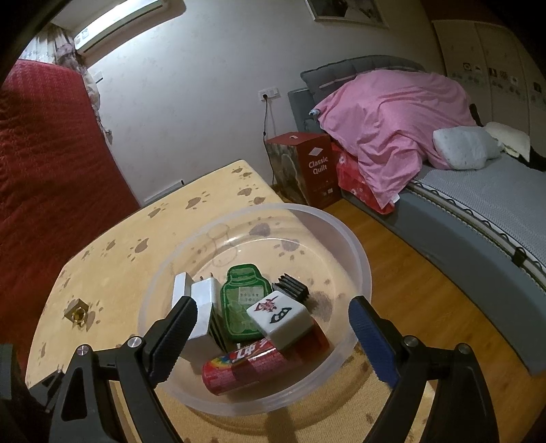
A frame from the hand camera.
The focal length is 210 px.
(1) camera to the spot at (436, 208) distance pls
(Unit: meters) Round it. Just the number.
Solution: 0.74
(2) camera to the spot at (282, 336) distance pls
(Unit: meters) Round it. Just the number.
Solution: 0.12
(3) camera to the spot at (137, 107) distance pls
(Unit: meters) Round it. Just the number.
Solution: 1.17
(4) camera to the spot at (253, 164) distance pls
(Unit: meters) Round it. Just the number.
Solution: 1.75
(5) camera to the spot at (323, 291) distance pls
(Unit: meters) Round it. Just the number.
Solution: 0.18
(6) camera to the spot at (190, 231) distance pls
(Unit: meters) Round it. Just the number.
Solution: 0.34
